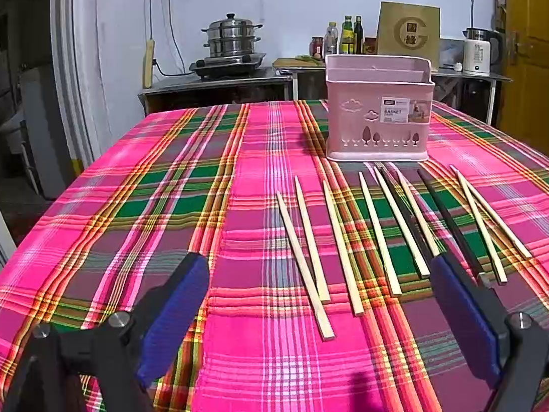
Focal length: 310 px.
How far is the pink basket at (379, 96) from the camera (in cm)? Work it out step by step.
True size ≈ 13.6 cm
Opposite edges: (328, 108), (431, 108)
Size in pixels = 431 - 328 = 103 px
Distance = focal length * true size / size in pixels = 310 * 13.6 / 103 = 40.9 cm
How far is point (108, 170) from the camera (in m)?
0.395
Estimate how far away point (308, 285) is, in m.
0.212
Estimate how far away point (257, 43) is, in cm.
162.1
